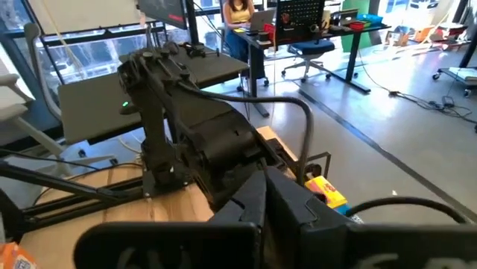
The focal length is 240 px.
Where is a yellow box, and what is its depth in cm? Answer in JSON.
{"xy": [318, 185], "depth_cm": 46.0}
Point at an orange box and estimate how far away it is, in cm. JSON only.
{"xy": [20, 257], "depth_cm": 45.6}
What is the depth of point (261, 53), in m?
2.81
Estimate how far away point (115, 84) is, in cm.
122.2
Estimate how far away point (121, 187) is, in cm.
69.9
